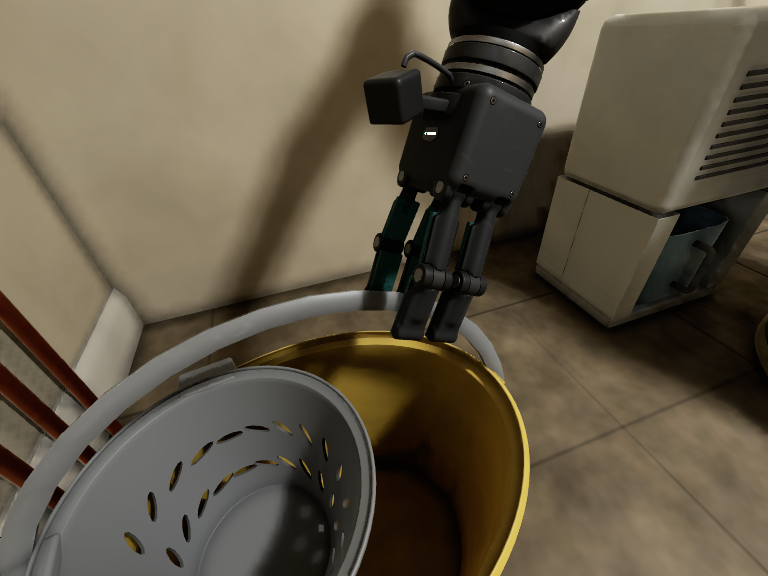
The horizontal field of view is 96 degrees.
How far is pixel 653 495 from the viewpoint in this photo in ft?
1.591

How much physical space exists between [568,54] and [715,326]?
68.9 cm

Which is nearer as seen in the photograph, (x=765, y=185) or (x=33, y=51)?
(x=33, y=51)

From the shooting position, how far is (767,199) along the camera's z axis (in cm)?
66.4

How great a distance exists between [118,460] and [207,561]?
13.3 cm

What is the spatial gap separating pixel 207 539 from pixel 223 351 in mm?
465

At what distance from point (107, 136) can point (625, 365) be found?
1.042m

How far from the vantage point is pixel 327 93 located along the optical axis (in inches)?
27.09

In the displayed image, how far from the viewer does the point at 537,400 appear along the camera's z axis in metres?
0.615

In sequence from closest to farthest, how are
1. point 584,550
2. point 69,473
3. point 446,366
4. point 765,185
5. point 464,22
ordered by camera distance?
point 464,22 < point 446,366 < point 584,550 < point 69,473 < point 765,185

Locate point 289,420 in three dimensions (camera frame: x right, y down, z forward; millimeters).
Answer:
(-93, 130, 339)

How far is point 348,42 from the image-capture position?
0.652 m

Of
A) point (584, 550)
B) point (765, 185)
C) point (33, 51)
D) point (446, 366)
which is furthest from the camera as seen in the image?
point (765, 185)

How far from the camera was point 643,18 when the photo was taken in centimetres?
54.1

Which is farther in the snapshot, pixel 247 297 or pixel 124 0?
pixel 247 297

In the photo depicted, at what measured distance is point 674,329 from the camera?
73.4 centimetres

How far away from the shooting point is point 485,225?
0.227 m

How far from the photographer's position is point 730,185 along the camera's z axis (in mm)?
599

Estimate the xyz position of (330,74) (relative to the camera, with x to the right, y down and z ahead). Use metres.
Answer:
(-0.104, -0.415, 0.672)

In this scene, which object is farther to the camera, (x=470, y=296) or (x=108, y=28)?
(x=108, y=28)

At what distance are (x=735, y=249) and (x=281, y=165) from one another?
978mm

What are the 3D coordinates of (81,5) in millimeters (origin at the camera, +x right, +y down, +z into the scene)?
(-451, -421, 516)

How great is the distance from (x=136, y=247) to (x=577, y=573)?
926 mm
